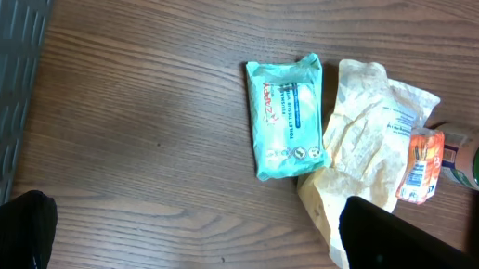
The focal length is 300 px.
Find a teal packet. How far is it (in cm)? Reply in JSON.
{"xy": [283, 84], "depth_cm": 30.6}
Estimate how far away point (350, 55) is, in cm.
33.8
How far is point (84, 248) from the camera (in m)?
0.325
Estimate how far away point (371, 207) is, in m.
0.083
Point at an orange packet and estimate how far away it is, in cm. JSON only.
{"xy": [415, 190], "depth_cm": 31.2}
